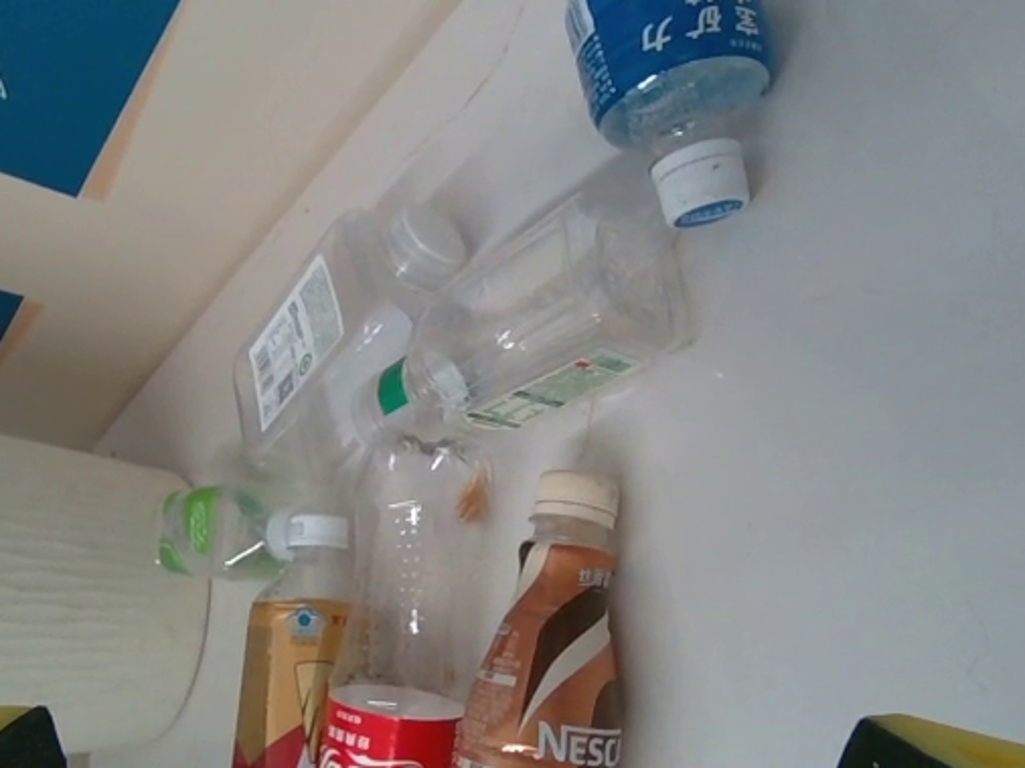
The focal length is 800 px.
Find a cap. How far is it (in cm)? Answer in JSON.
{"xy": [699, 179], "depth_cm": 27.5}
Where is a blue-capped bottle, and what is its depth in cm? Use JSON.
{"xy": [673, 49], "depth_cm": 26.1}
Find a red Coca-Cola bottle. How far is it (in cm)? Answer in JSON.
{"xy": [422, 493], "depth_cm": 36.3}
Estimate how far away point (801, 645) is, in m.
0.251
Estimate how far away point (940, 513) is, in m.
0.226
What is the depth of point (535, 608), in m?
0.282
